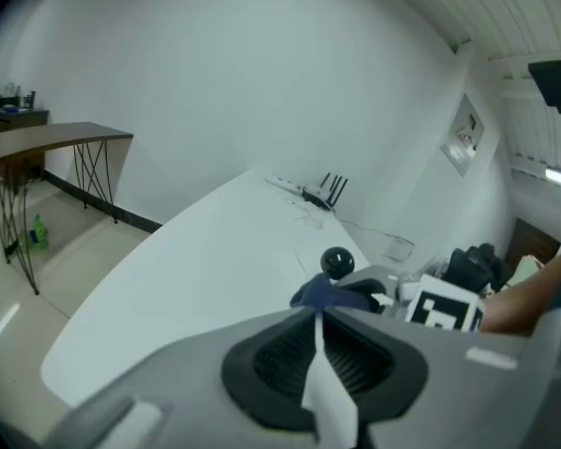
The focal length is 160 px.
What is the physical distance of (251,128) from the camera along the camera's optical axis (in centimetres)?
96.4

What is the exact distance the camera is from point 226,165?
3.474 ft

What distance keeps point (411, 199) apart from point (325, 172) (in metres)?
0.670

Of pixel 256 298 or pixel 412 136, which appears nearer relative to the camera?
pixel 256 298

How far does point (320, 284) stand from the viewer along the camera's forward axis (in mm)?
212

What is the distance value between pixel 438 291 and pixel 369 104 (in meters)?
1.257

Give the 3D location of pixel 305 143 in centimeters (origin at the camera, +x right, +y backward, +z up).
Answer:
(15.1, -100.6, 53.5)

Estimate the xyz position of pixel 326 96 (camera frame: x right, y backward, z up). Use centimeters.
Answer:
(26.1, -87.2, 82.8)

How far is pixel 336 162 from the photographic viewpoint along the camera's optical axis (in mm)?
1054

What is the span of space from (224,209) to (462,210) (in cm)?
195.5

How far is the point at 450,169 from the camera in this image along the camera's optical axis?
832 mm

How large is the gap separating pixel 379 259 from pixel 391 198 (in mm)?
514

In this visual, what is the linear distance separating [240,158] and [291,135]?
36.2cm

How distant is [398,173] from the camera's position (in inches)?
41.38

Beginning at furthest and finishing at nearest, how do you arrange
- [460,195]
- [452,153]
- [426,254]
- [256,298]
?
[426,254] > [460,195] > [452,153] > [256,298]

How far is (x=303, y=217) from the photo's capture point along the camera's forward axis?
67.0 centimetres

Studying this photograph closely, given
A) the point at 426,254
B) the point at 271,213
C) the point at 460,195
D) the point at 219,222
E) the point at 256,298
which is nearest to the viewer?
the point at 256,298

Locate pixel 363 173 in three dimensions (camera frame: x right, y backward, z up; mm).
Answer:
(597, -1077, 381)

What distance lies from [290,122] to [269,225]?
0.795 metres

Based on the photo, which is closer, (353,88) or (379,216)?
(353,88)

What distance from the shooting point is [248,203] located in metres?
0.583

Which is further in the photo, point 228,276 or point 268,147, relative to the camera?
point 268,147

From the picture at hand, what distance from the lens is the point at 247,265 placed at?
1.022 feet
